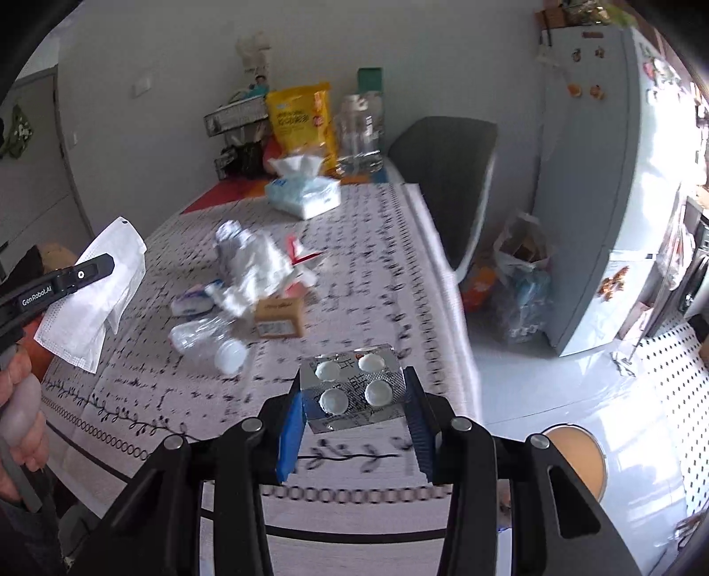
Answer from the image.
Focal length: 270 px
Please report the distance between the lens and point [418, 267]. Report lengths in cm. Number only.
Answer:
34
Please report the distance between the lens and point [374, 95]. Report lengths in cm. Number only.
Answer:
77
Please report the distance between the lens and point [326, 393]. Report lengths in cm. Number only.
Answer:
10
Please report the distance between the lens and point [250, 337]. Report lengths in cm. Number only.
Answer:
27
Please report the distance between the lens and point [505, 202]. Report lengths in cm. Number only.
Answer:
107
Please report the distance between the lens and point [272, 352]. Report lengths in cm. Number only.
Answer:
25
